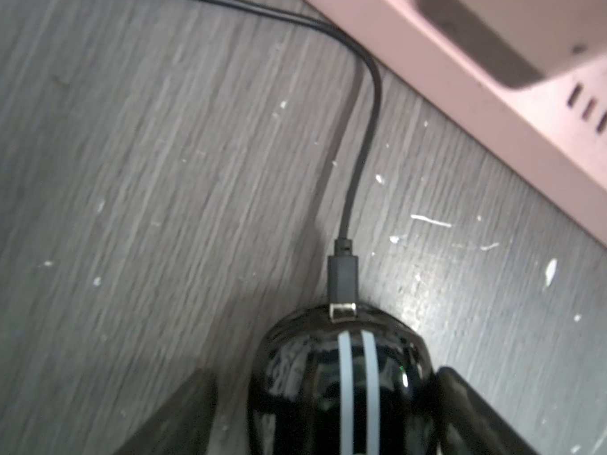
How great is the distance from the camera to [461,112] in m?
0.10

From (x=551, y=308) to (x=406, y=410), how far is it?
8.6 centimetres

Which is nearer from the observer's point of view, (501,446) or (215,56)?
(501,446)

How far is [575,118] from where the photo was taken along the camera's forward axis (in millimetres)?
85

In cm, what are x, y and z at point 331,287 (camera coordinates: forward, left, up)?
(8.7, -0.8, -1.6)

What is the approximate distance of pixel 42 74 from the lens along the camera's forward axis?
0.297 ft

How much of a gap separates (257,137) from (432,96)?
0.205ft

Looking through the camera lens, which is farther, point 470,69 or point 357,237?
point 357,237

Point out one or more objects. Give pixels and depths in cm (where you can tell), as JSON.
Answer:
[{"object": "black electric shaver", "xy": [350, 422], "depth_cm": 7.3}, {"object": "worktop", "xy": [67, 190], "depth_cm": 9.3}, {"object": "thin cable", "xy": [375, 111]}, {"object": "small plug", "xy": [343, 278]}]

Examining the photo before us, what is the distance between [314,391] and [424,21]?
0.10m

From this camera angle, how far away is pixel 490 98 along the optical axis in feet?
0.28

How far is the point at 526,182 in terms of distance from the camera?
0.11 meters

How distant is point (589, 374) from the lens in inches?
4.76

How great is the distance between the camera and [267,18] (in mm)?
98

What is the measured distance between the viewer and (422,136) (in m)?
0.11

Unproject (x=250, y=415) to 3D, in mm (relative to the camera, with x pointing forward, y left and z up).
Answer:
(86, 14, -49)

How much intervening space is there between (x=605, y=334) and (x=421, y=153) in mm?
109

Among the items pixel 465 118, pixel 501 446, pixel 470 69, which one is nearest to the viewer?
pixel 501 446
